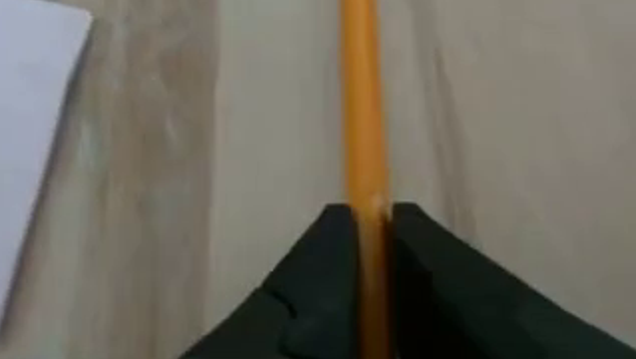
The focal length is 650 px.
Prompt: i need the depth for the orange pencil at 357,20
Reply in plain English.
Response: The estimated depth of the orange pencil at 357,20 from the camera is 12.9 centimeters.

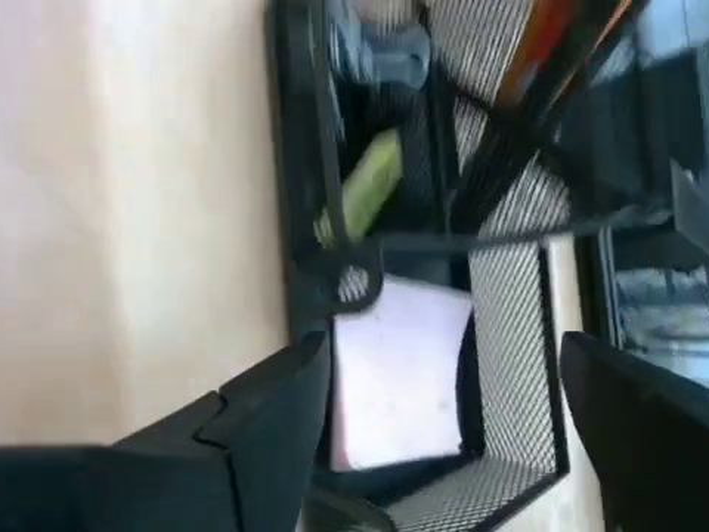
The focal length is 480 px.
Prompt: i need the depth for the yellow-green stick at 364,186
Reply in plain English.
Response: The estimated depth of the yellow-green stick at 364,186 from the camera is 17.6 centimeters.

